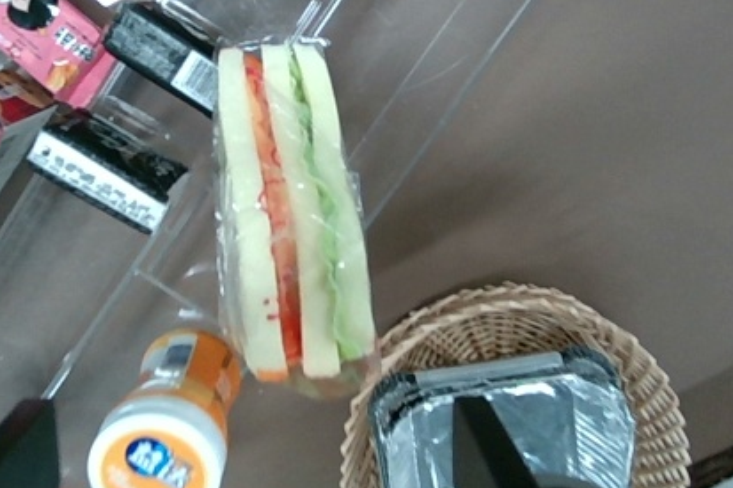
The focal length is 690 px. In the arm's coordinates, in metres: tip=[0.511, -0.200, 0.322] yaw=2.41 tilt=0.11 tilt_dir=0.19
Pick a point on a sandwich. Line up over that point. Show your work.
Sandwich: pixel (293, 256)
Going straight down, the gripper lands at: (296, 256)
Offset right in the image ≈ -0.001 m
Offset up in the image ≈ -0.001 m
Image right, in the arm's axes = (cos(yaw), sin(yaw)) = (cos(2.41), sin(2.41)) = (-0.744, 0.668)
Image up, in the arm's axes = (-sin(yaw), cos(yaw)) = (-0.668, -0.744)
Move = offset right × image right + offset up × image up = -0.001 × (-0.744, 0.668) + (-0.001) × (-0.668, -0.744) = (0.001, 0.000) m
Target = tip + move = (0.511, -0.200) + (0.001, 0.000) = (0.512, -0.200) m
Distance to move = √(0.001² + 0.000²) = 0.001 m
Lined up before the move (within 0.02 m)? 0.001 < 0.02, so yes
